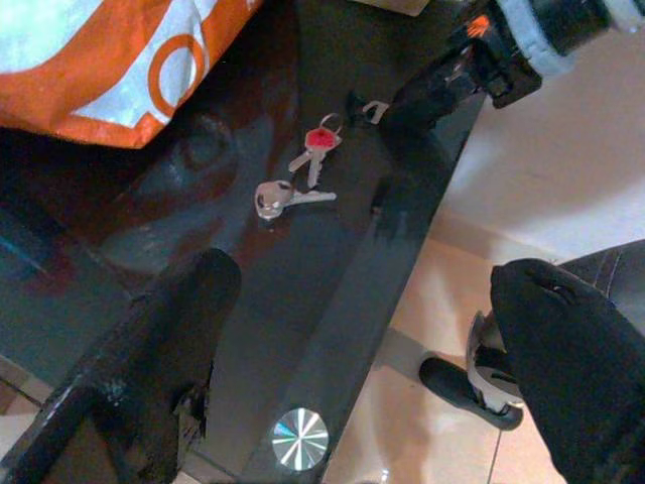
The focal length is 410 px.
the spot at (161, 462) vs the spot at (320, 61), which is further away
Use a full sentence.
Between the spot at (320, 61) and the spot at (161, 462), the one that lies farther from the camera is the spot at (320, 61).

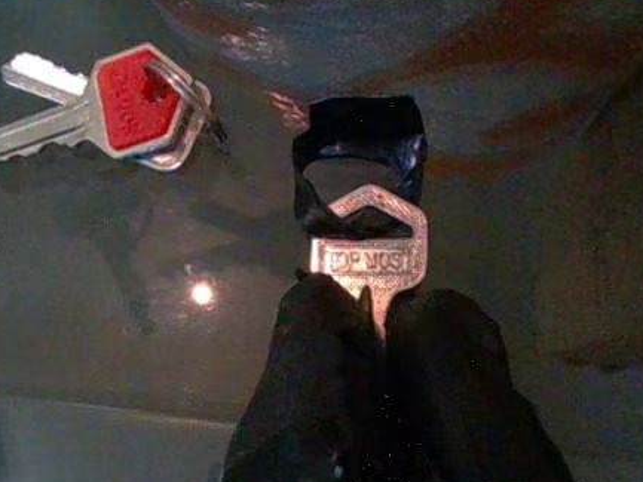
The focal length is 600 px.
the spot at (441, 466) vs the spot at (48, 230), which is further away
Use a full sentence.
Between the spot at (48, 230) and the spot at (441, 466), the one that lies farther from the camera is the spot at (48, 230).

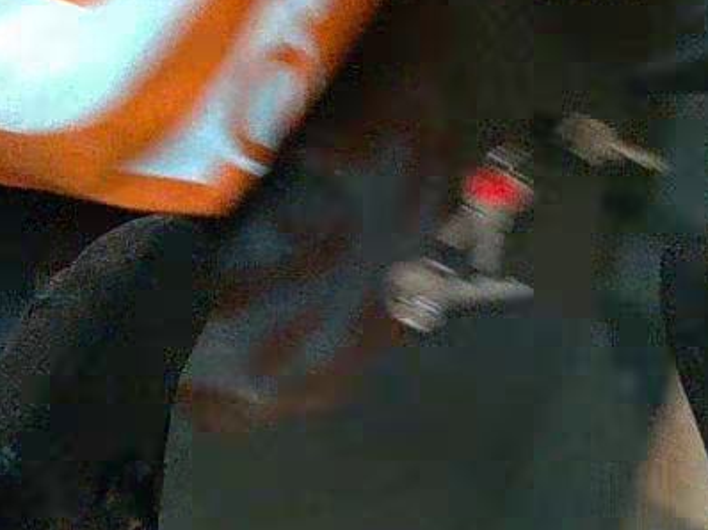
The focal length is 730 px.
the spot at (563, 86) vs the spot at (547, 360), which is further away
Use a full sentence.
Between the spot at (547, 360) and the spot at (563, 86), the one that lies farther from the camera is the spot at (563, 86).

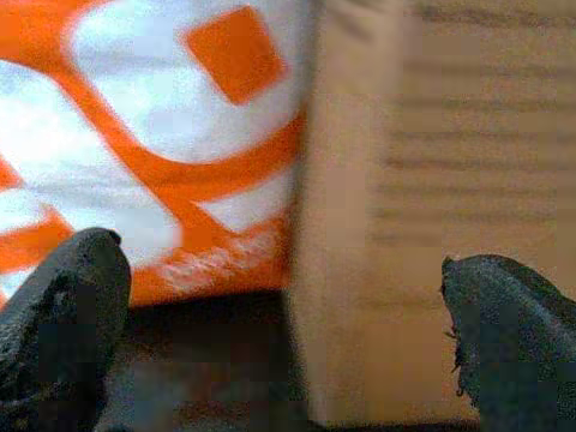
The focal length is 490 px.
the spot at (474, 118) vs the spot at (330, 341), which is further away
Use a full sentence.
Between the spot at (330, 341) and the spot at (474, 118), the one that lies farther from the camera is the spot at (330, 341).

